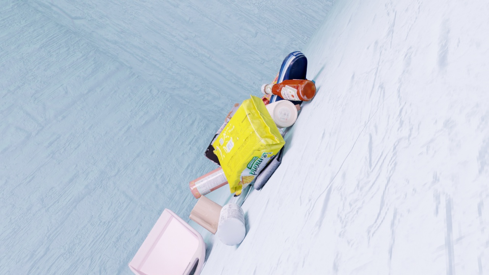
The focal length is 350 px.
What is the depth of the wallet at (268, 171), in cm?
88.9
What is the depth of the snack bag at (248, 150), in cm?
91.7
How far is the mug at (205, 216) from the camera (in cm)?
121.2
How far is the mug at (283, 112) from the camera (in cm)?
103.9
